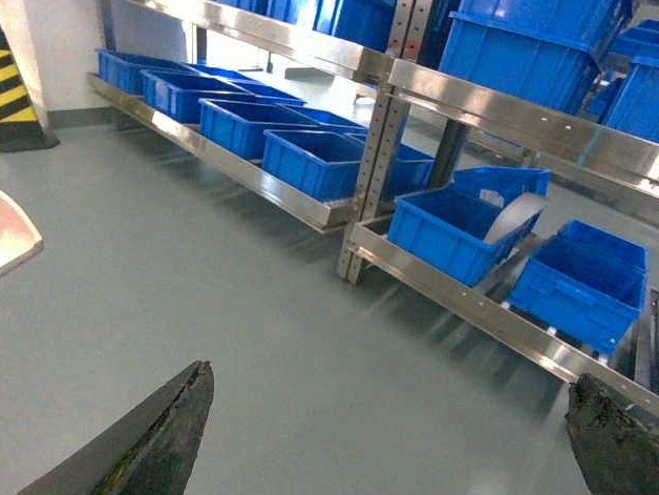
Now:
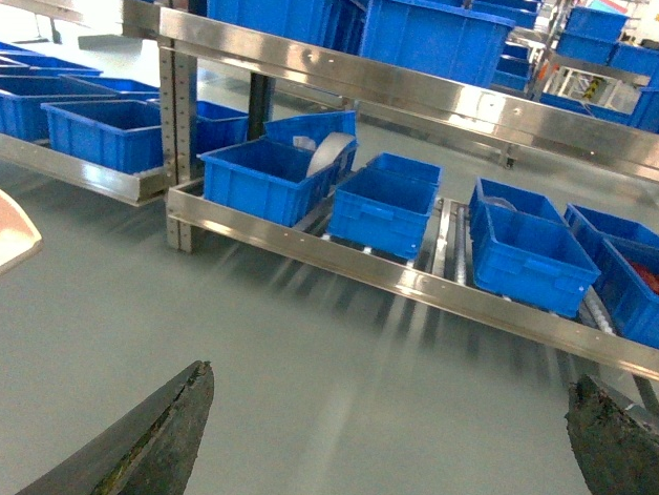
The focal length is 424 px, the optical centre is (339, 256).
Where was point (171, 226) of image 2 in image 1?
[344, 256]
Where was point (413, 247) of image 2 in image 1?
[612, 342]
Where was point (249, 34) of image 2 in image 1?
[479, 90]
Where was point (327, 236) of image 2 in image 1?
[507, 305]
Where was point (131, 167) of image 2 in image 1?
[324, 196]
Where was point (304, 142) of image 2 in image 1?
[492, 197]
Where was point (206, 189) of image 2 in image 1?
[391, 231]
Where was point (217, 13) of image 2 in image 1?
[450, 67]
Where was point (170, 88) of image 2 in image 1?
[379, 130]
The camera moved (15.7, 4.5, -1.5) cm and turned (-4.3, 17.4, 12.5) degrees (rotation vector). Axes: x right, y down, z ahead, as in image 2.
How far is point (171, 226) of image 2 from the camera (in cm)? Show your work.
Same point in image 1: (344, 256)
Lens distortion: small
Corrected for the turn = (344, 256) rotated by (4.3, -17.4, -12.5) degrees = (209, 237)
Shift in x = 209 − 171 = 38 px
Pixels from centre = 209 − 339 = -130 px
Depth = (focal length × move right − pixels from centre × move ahead) ÷ shift = (424 × 15.7 − (-130) × (-1.5)) ÷ 38 = (6656.8 − 195) ÷ 38 = 6461.8 ÷ 38 = 170.0 cm
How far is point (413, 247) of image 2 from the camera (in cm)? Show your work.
Same point in image 1: (612, 342)
Lens distortion: small
Corrected for the turn = (612, 342) rotated by (4.3, -17.4, -12.5) degrees = (462, 261)
Shift in x = 462 − 413 = 49 px
Pixels from centre = 462 − 339 = 123 px
Depth = (focal length × move right − pixels from centre × move ahead) ÷ shift = (424 × 15.7 − 123 × (-1.5)) ÷ 49 = (6656.8 − (-184.5)) ÷ 49 = 6841.3 ÷ 49 = 139.6 cm
